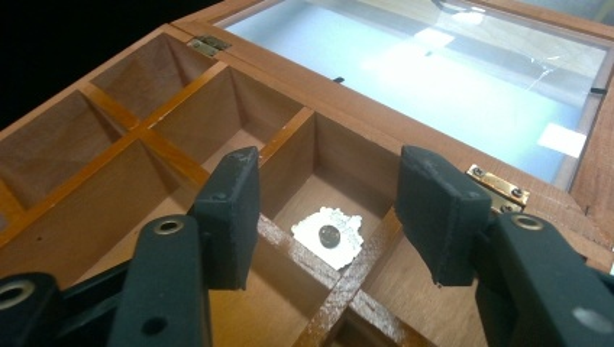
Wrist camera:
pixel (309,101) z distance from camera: 15.9 cm
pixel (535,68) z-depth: 21.6 cm
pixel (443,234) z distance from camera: 7.7 cm
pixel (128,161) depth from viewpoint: 16.0 cm
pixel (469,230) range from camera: 7.4 cm
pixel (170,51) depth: 21.5 cm
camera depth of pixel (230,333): 15.1 cm
